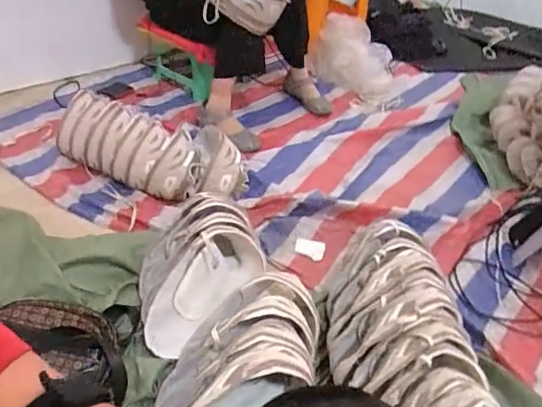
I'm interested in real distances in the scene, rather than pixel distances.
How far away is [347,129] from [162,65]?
74.0cm

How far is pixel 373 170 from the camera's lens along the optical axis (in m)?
1.279

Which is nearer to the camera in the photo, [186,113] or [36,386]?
[36,386]

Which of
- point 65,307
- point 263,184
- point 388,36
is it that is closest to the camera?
point 65,307

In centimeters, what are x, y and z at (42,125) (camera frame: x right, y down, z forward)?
(-70.4, -23.9, 137.4)

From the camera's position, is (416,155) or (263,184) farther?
(416,155)

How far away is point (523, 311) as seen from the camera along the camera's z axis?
942 millimetres

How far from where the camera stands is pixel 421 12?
2.187 meters

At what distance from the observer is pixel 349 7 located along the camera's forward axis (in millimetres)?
1895

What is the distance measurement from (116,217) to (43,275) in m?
0.242

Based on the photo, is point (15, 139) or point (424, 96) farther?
point (424, 96)

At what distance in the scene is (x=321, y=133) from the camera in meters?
1.388

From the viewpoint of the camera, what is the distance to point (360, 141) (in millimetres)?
1386

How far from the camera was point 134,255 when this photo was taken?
2.960 ft

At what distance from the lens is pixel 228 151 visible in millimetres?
1074

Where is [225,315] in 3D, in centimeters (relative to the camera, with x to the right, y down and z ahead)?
(-7.9, 19.3, 77.2)

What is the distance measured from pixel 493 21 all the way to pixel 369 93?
0.936 metres

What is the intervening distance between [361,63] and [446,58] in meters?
0.715

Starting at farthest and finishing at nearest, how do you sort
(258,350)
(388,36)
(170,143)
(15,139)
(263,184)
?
(388,36)
(15,139)
(263,184)
(170,143)
(258,350)

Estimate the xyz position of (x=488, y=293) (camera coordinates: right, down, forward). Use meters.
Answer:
(0.483, 0.200, 0.993)

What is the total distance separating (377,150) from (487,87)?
0.549m

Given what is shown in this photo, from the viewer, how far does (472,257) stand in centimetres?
107.9

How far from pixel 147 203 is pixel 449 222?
754 millimetres
